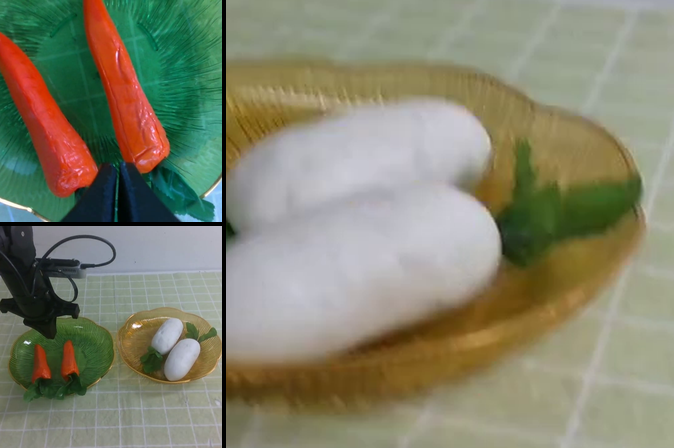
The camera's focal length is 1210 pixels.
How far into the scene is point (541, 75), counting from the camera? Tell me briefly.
Looks like 0.677 meters.
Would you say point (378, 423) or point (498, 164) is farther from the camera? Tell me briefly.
Point (498, 164), I'd say.
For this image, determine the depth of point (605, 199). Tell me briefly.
Roughly 0.460 meters from the viewpoint.
